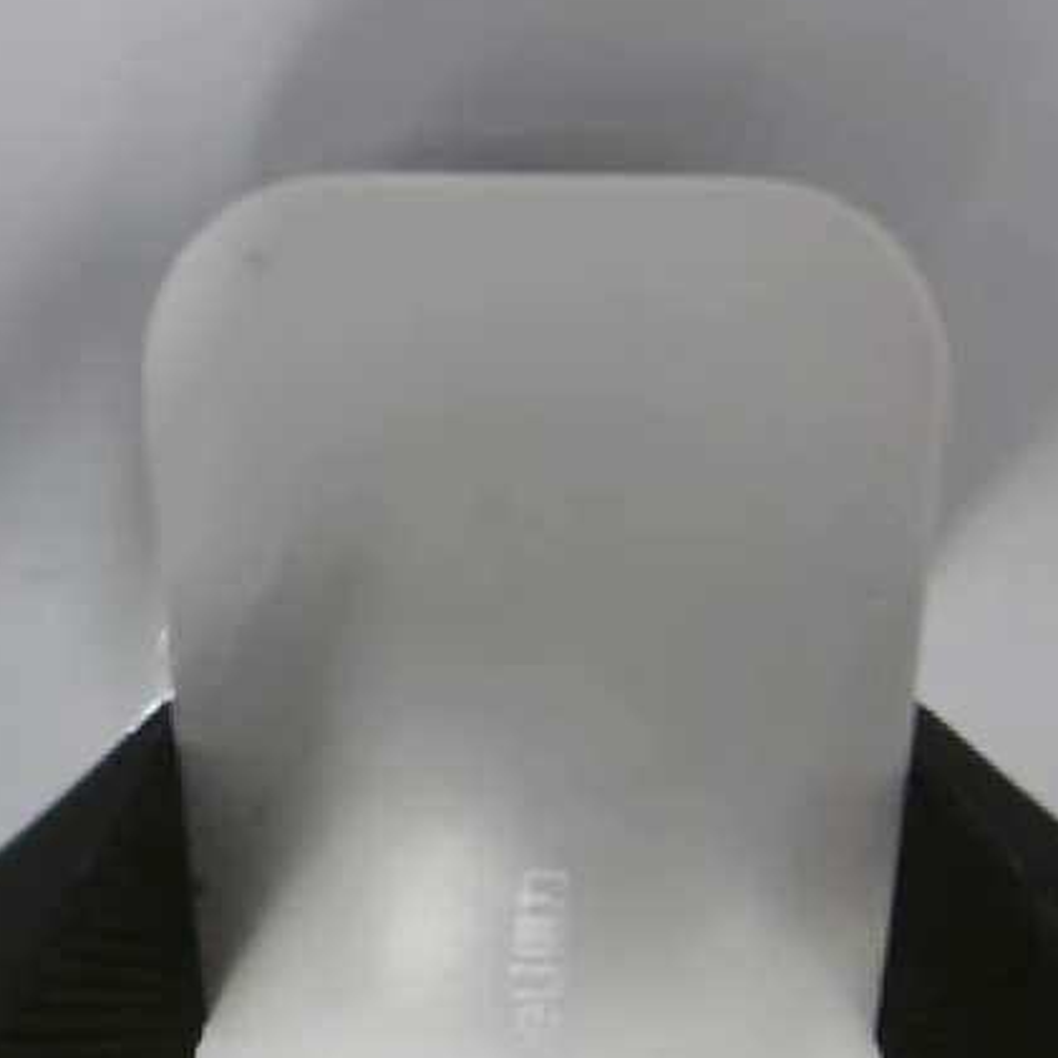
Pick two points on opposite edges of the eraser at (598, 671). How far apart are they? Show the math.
True span ≈ 6.0 cm
Endpoints: (172, 671), (913, 671)
Apparent span = 913 − 172 = 741 px
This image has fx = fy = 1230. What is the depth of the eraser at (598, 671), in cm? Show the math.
Depth = focal length × true span ÷ apparent span = 1230 × 6.0 ÷ 741 = 10.0 cm
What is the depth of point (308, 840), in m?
0.103
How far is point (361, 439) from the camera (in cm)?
9.5
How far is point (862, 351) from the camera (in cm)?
9.4
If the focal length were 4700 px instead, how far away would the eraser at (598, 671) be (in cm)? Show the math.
Depth = focal length × true span ÷ apparent span = 4700 × 6.0 ÷ 741 = 38.1 cm
